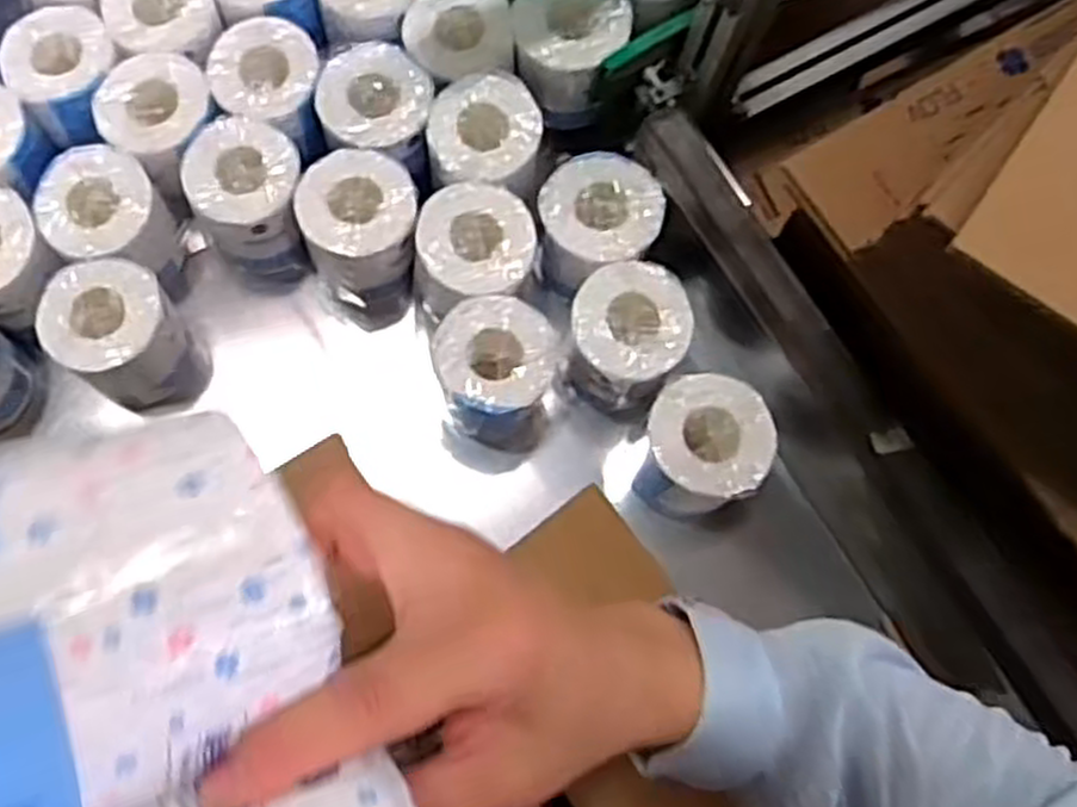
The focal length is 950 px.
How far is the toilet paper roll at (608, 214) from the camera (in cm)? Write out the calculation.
Opposite edges: (572, 157), (572, 292)
Real size ≈ 11.5 cm
Size in the image = 292 − 157 = 135 px
Depth = focal length × real size ÷ size in the image = 950 × 11.5 ÷ 135 = 80.9 cm
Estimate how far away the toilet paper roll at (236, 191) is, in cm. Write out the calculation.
Opposite edges: (255, 120), (256, 284)
Real size ≈ 14.3 cm
Size in the image = √((256 − 255)² + (284 − 120)²) = 164 px
Depth = focal length × real size ÷ size in the image = 950 × 14.3 ÷ 164 = 82.8 cm
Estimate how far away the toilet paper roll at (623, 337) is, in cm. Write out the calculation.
Opposite edges: (631, 260), (631, 413)
Real size ≈ 12.6 cm
Size in the image = 413 − 260 = 153 px
Depth = focal length × real size ÷ size in the image = 950 × 12.6 ÷ 153 = 78.2 cm
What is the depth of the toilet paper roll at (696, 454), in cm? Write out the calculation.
Opposite edges: (640, 442), (778, 442)
Real size ≈ 10.9 cm
Size in the image = 778 − 640 = 138 px
Depth = focal length × real size ÷ size in the image = 950 × 10.9 ÷ 138 = 75.0 cm
